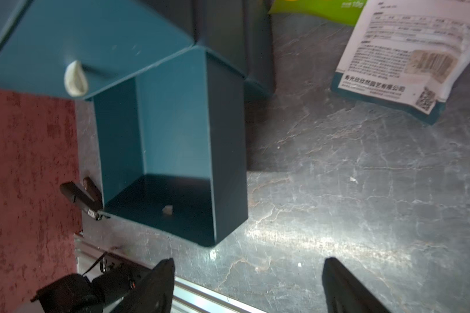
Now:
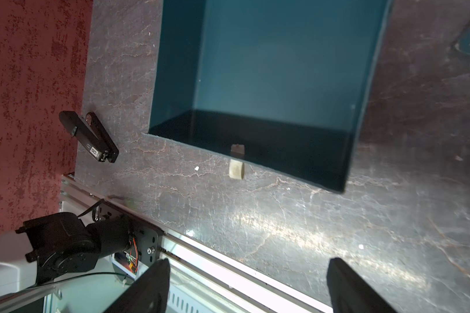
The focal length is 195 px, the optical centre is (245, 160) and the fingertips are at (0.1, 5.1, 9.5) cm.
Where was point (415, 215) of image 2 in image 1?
[332, 231]
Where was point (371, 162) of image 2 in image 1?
[292, 191]
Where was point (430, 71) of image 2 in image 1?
[317, 109]
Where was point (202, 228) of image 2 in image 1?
[183, 265]
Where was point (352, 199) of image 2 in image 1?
[285, 224]
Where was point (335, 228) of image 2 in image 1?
[278, 252]
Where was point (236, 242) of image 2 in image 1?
[210, 274]
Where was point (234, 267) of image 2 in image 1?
[213, 297]
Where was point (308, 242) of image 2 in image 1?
[261, 266]
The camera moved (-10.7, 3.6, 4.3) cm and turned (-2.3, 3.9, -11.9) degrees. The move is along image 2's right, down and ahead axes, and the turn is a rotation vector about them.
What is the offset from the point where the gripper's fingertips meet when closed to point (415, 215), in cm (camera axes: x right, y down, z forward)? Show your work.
In image 1: (332, 231)
Lens distortion: small
With the camera's turn undone = (332, 231) rotated by (2.3, -3.9, 11.9) degrees = (301, 235)
Disparity in x = 301 − 415 = -114 px
Pixels from centre = 301 − 245 = 56 px
Depth = (focal length × move right − pixels from centre × move ahead) / disparity = (195 × (-10.7) − 56 × 4.3) / (-114) = (-2086.5 − 240.8) / (-114) = -2327.3 / (-114) = 20.4 cm
Right of the camera ≈ 17.8 cm
Down from the camera ≈ 5.4 cm
From the fingertips = (right, down, depth) − fingertips = (17.8, 5.4, 20.4) − (0.1, 5.1, 9.5) = (17.7, 0.3, 10.9) cm
If I closed now, would that point be between the fingertips? no
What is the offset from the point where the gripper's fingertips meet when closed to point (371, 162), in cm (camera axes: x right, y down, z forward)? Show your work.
In image 1: (292, 191)
Lens distortion: small
With the camera's turn undone = (292, 191) rotated by (2.3, -3.9, 11.9) degrees = (272, 190)
Disparity in x = 272 − 371 = -99 px
Pixels from centre = 272 − 245 = 27 px
Depth = (focal length × move right − pixels from centre × move ahead) / disparity = (195 × (-10.7) − 27 × 4.3) / (-99) = (-2086.5 − 116.1) / (-99) = -2202.6 / (-99) = 22.2 cm
Right of the camera = (x − centre x) × depth / focal length = (371 − 245) × 22.2 / 195 = 14.3 cm
Down from the camera = (y − centre y) × depth / focal length = (162 − 160) × 22.2 / 195 = 0.2 cm
From the fingertips = (right, down, depth) − fingertips = (14.3, 0.2, 22.2) − (0.1, 5.1, 9.5) = (14.2, -4.9, 12.7) cm
If I closed now, would that point be between the fingertips? no
